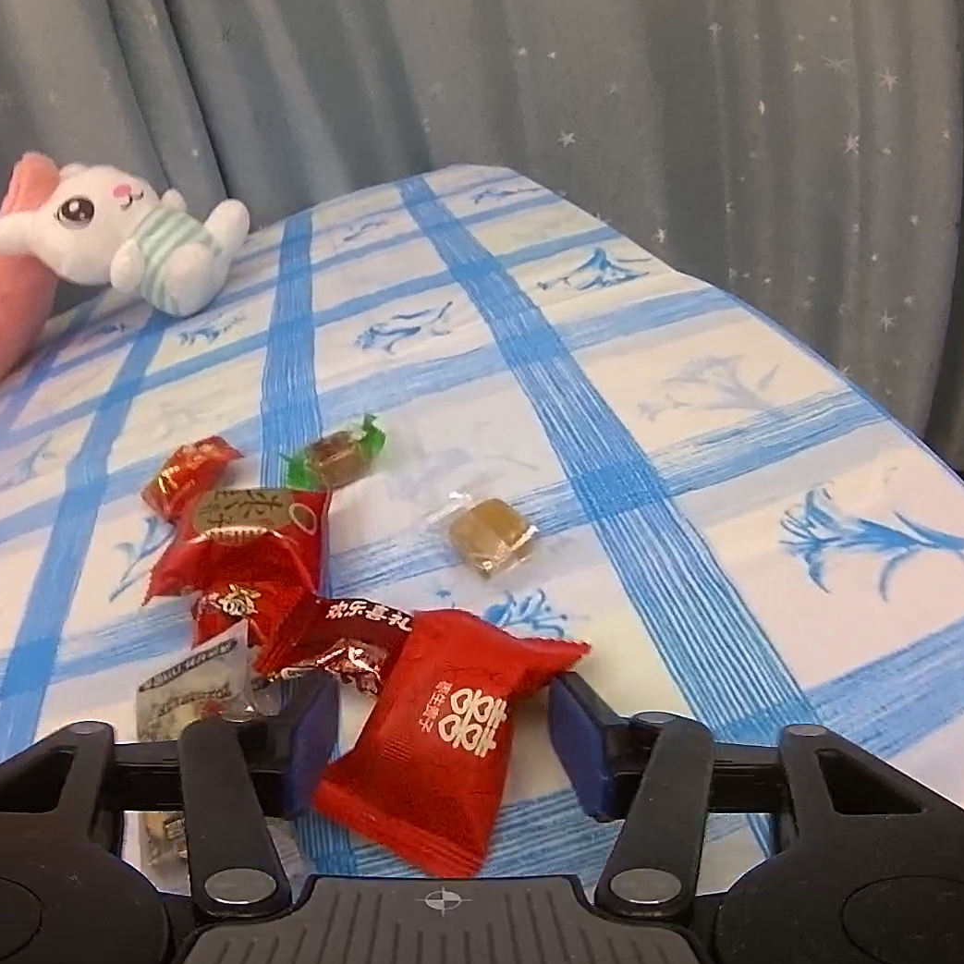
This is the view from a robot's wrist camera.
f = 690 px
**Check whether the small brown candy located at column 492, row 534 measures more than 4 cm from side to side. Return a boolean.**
False

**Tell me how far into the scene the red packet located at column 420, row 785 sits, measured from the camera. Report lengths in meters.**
About 0.132 m.

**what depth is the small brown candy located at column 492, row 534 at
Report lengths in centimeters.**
The small brown candy located at column 492, row 534 sits about 21.5 cm away.

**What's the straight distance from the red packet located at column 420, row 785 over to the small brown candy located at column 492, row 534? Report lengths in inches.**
I'd say 3.8 in.

